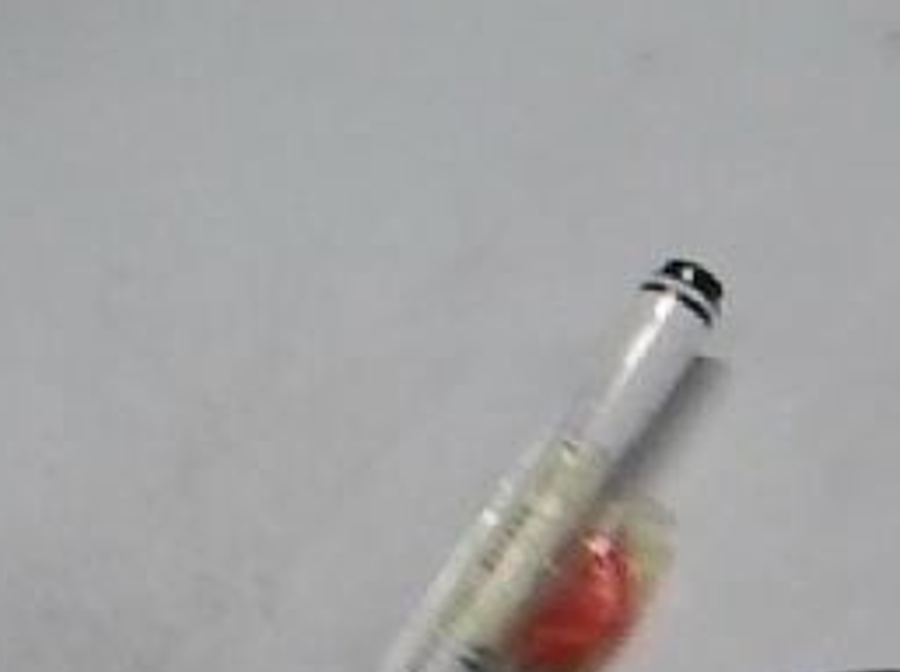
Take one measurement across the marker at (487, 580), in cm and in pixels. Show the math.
Physical size ≈ 1.6 cm
Edge pixels: (452, 556), (527, 607)
Size in pixels = √((527 - 452)² + (607 - 556)²) = 91 px
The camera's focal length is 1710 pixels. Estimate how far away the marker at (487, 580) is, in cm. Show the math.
Depth = focal length · physical size / size in pixels = 1710 · 1.6 / 91 = 30.1 cm
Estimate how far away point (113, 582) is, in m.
0.396
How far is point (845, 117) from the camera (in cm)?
34.3
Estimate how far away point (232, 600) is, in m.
0.371
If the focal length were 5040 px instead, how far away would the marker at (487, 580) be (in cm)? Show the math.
Depth = focal length · physical size / size in pixels = 5040 · 1.6 / 91 = 88.6 cm
